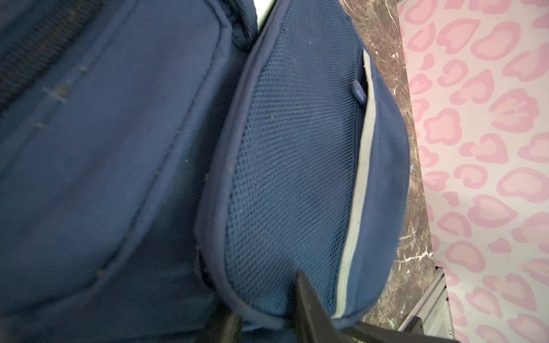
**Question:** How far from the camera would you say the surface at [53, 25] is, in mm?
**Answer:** 61mm

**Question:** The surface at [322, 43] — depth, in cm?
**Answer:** 13.3cm

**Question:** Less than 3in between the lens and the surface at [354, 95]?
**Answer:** No

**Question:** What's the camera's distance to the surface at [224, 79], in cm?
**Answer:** 8.6cm

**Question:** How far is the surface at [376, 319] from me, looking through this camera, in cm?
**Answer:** 30.6cm

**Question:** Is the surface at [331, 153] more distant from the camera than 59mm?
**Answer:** Yes

